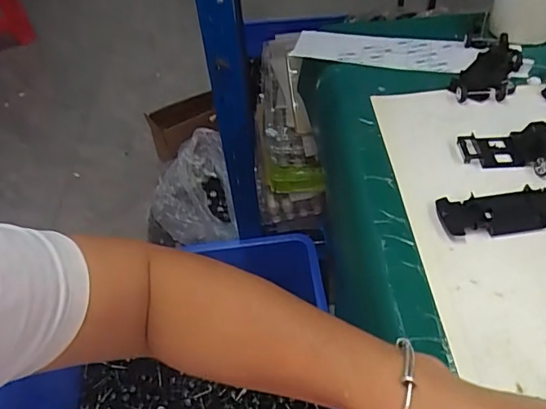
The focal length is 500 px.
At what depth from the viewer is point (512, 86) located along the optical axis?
0.575 meters

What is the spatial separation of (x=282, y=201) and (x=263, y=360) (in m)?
0.710

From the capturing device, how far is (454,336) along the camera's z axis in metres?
0.367

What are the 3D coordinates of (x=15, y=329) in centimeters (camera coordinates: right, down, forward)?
(-12.8, 6.2, 25.6)

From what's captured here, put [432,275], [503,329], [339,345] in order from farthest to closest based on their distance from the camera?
[432,275]
[503,329]
[339,345]

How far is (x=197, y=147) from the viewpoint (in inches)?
52.64

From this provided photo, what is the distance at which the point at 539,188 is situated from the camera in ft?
1.467

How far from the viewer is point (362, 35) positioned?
706 millimetres

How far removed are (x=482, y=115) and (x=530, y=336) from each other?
277 mm

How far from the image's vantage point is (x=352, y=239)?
3.460 ft

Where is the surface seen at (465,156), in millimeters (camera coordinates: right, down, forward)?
(195, -49, 494)

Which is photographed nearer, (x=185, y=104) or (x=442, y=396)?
(x=442, y=396)

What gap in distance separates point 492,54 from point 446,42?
63 mm

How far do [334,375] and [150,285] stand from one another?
12.9cm

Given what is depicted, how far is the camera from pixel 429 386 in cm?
26.7

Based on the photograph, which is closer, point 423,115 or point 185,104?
point 423,115

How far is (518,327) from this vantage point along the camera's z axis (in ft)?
1.182

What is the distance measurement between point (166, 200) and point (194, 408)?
0.514 m

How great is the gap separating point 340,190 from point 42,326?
74.6cm

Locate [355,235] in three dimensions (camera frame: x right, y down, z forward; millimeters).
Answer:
(174, 64, 1040)

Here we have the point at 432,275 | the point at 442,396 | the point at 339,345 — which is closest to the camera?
the point at 442,396

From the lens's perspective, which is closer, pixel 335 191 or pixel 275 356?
pixel 275 356

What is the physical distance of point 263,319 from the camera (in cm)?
31.2
